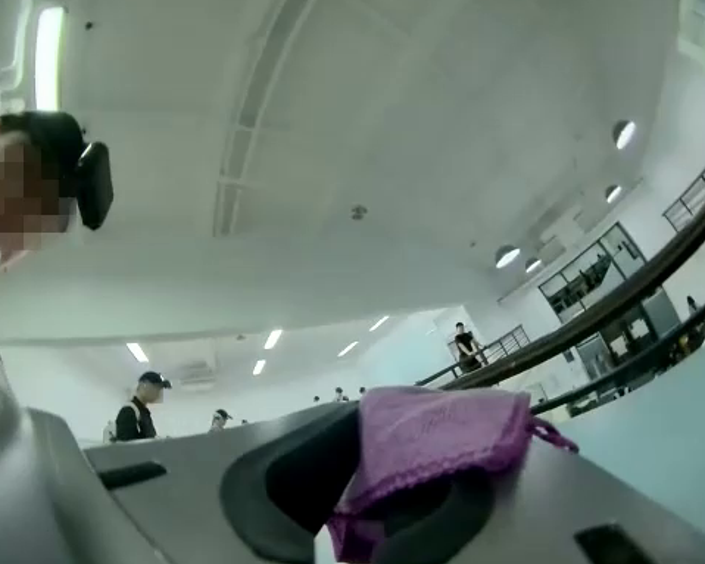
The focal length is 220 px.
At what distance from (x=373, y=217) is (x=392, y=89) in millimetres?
1779

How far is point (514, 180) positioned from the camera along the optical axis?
334.2cm

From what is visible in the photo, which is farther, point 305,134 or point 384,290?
point 384,290

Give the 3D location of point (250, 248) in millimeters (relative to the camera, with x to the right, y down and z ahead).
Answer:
(-1335, -450, 2772)

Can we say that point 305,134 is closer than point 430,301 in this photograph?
Yes

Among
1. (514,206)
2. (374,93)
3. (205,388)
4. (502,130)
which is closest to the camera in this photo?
(374,93)

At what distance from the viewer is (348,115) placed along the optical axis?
2.107 m

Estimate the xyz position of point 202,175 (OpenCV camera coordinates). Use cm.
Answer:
(-158.4, -112.3, 197.9)

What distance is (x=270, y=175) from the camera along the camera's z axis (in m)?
2.363

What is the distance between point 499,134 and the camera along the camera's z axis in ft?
8.523

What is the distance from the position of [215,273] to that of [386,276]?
2537 millimetres

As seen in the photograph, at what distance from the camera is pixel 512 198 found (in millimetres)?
3672

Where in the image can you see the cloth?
(434, 457)

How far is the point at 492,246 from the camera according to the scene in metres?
4.708

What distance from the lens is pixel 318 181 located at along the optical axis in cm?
263.3

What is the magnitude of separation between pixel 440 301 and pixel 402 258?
47.57 inches

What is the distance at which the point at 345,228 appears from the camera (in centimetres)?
338.4

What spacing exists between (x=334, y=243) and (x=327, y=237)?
5.82 inches
